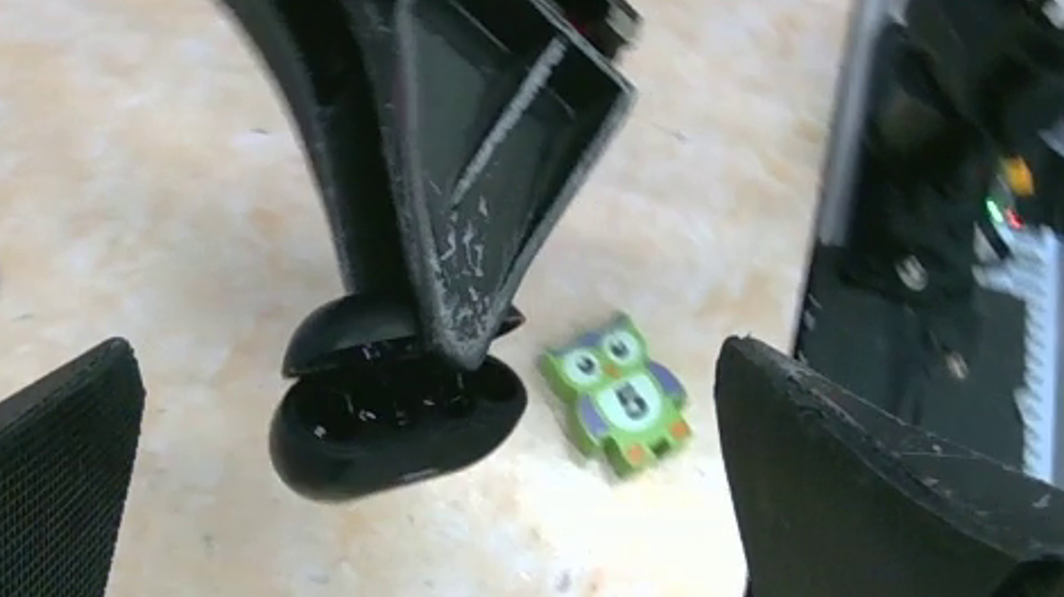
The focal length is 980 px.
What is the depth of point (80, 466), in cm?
12.1
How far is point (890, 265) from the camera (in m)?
0.519
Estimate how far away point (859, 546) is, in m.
0.099
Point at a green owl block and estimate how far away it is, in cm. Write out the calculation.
Location: (623, 396)
Endpoints: (587, 335), (653, 464)
Apparent span = sqrt((653 - 587)**2 + (464 - 335)**2) = 145 px
Physical span ~ 6.7 cm
Distance = focal length * physical span / apparent span = 980 * 6.7 / 145 = 45.3 cm
